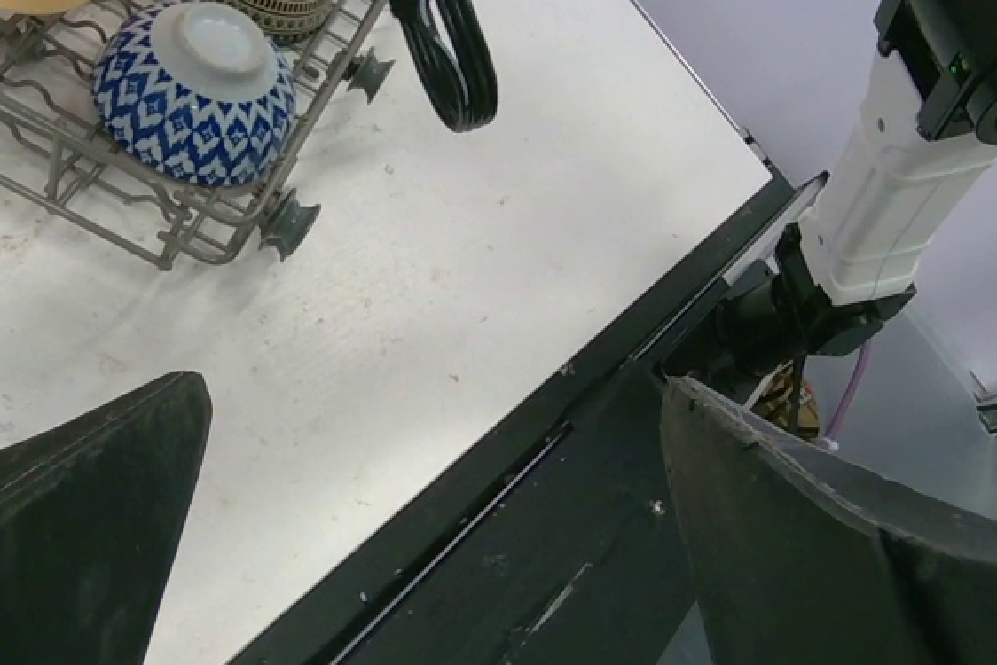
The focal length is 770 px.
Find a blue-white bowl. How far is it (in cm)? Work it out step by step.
Position in the image: (194, 93)
Opposite edges: (158, 168), (236, 11)
Size in the image = sqrt((236 - 158)**2 + (168 - 11)**2) = 175 px
Physical size ~ 9.8 cm
Depth = focal length * physical size / size in the image = 770 * 9.8 / 175 = 43.1 cm
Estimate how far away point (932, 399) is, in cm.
73.5
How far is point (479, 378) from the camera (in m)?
0.483
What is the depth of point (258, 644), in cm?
35.5
